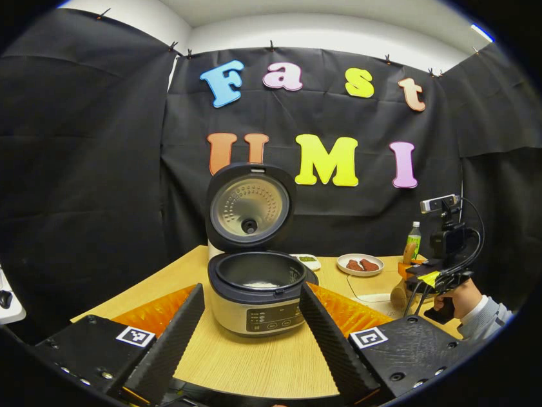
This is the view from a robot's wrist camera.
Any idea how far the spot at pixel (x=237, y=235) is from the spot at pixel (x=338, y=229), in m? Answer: 0.658 m
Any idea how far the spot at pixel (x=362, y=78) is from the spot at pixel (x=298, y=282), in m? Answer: 1.327 m
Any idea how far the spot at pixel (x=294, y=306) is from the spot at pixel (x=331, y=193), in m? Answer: 0.767 m
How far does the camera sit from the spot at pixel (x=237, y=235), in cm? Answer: 51.6 cm
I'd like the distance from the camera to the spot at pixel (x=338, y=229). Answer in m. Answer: 1.009 m
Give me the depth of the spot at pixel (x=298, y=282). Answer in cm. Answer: 37.5 cm
